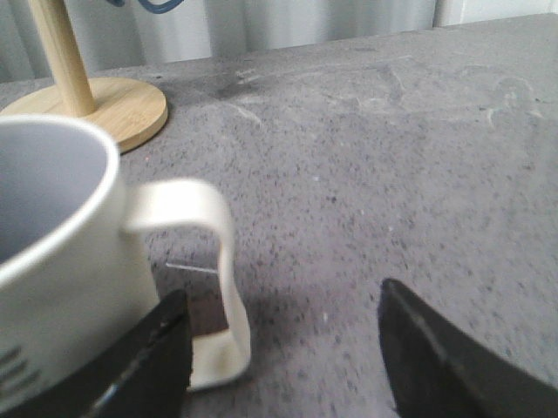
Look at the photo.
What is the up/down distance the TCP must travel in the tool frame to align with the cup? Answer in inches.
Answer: 0.7 inches up.
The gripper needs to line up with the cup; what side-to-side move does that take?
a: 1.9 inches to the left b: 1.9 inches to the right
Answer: a
